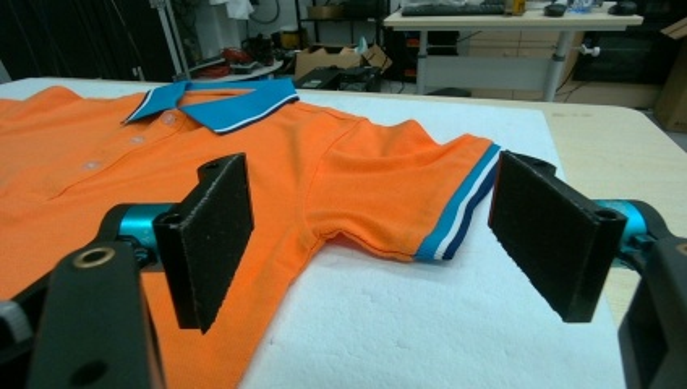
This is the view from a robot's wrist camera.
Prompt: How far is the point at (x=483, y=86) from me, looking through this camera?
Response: ~1.68 metres.

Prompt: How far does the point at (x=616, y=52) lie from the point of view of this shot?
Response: ~1.72 metres.

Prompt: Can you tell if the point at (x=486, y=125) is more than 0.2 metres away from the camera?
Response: Yes.

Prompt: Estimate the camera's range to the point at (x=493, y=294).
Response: ~0.17 metres.

